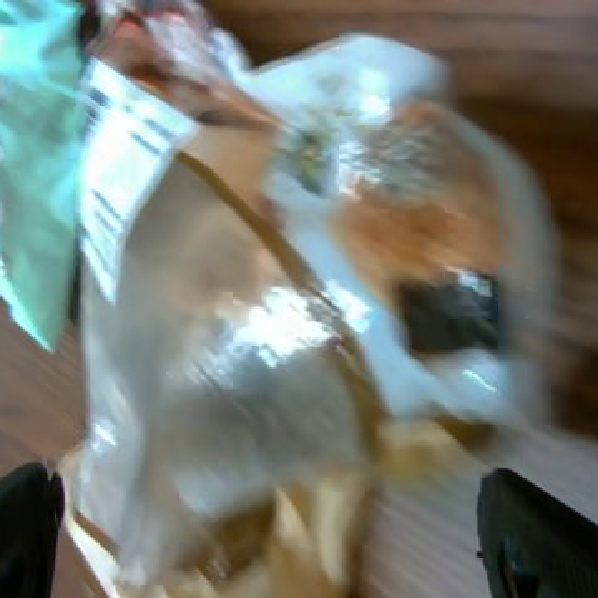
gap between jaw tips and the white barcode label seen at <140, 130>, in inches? roughly 3.1 in
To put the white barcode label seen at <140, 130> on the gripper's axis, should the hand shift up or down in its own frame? up
